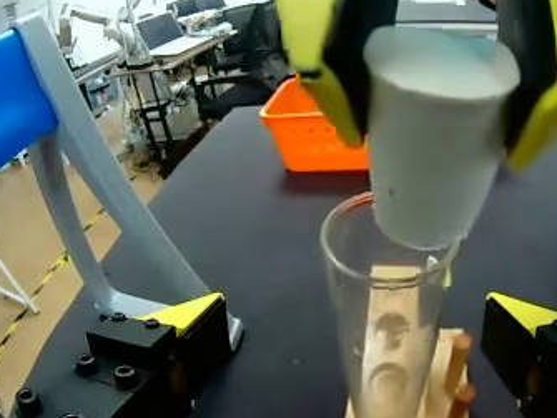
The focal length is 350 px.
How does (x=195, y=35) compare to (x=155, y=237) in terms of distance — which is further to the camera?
(x=195, y=35)

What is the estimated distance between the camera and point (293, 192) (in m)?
0.434

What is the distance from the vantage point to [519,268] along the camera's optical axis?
26.0 cm

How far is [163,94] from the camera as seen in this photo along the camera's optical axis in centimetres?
253.3

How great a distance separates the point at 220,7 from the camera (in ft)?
16.148

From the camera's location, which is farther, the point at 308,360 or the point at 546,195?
the point at 546,195

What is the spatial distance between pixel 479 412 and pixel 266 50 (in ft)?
6.080

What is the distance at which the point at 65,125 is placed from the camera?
17.4 centimetres

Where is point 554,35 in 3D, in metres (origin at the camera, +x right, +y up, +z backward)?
(0.059, 0.037, -0.052)

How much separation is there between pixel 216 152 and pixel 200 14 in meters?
5.386

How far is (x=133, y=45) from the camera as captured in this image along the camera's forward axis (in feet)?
7.771

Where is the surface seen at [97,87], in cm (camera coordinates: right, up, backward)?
(-257.4, 153.9, -420.4)

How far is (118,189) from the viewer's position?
204 millimetres

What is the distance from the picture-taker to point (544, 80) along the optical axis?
56 millimetres

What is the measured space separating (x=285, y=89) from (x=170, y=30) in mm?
1986

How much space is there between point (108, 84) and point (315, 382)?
4.954 metres

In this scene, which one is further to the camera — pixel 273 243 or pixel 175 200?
pixel 175 200
